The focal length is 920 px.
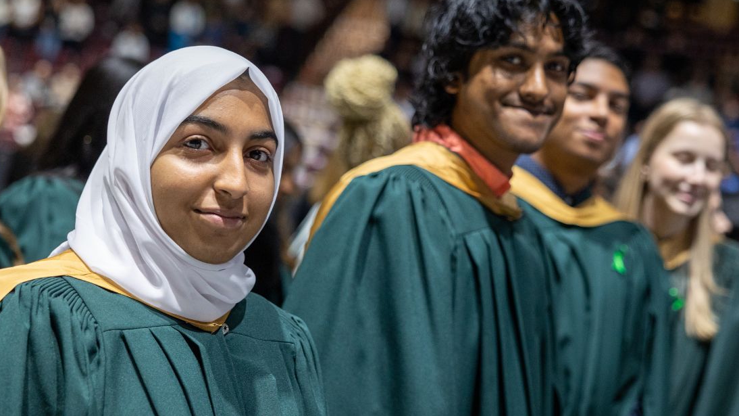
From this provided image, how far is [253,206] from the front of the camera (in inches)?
63.4

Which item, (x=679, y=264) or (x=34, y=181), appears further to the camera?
(x=679, y=264)

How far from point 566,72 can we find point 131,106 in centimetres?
137

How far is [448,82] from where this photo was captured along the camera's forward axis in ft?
8.27

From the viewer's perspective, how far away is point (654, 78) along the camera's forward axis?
14399 mm

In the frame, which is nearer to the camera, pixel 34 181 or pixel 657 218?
pixel 34 181

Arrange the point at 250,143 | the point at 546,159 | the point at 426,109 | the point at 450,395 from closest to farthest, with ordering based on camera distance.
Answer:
the point at 250,143
the point at 450,395
the point at 426,109
the point at 546,159

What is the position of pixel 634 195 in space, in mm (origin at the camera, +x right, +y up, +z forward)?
(1048, 51, 3617)

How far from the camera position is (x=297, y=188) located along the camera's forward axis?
4314 millimetres

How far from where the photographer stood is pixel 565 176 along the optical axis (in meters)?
3.10

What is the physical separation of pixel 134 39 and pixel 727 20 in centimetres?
1171

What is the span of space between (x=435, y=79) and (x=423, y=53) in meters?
0.13

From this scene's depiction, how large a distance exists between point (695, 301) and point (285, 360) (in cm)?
223

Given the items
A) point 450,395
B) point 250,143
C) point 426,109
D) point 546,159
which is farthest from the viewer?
point 546,159

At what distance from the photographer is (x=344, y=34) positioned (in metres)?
14.9

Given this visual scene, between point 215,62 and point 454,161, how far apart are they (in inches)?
38.9

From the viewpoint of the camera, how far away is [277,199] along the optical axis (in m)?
3.68

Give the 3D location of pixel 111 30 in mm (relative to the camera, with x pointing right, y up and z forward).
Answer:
(-3820, 2617, 13652)

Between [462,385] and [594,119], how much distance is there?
123cm

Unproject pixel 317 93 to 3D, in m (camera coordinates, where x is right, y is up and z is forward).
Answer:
(-0.72, 1.57, 12.61)

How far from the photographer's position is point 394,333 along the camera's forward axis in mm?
2199

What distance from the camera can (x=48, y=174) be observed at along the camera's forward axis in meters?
2.72

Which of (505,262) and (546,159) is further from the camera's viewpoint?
(546,159)
